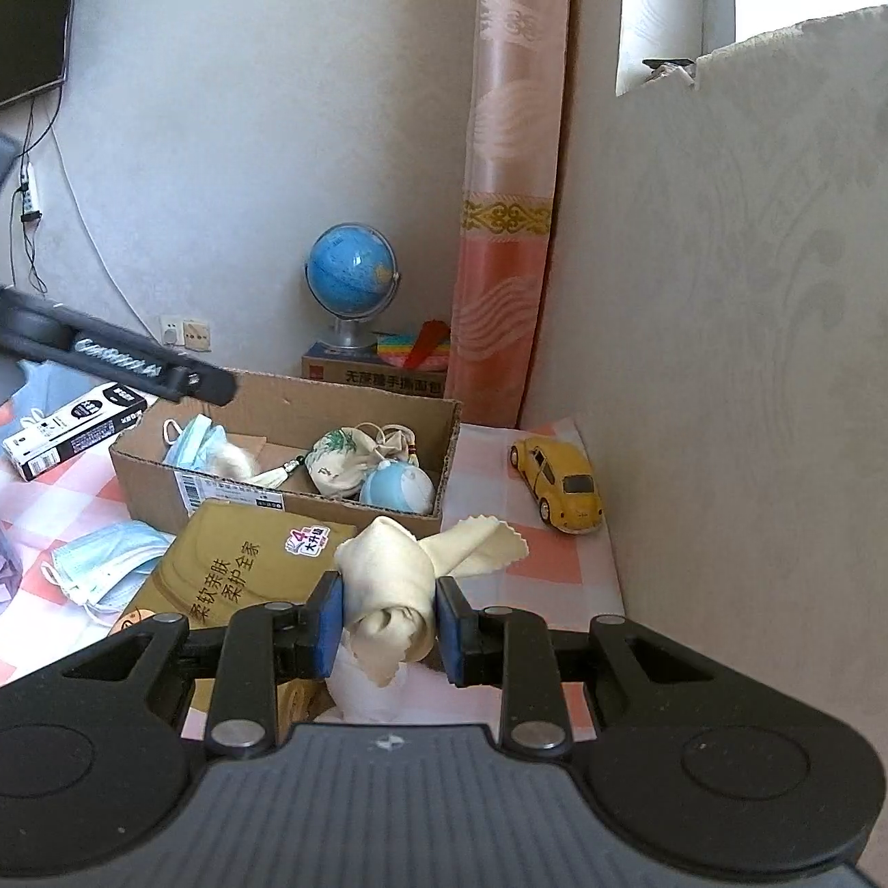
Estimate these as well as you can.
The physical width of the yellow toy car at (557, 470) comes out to 5 cm.
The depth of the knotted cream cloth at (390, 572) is 13 cm.
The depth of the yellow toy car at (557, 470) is 38 cm.
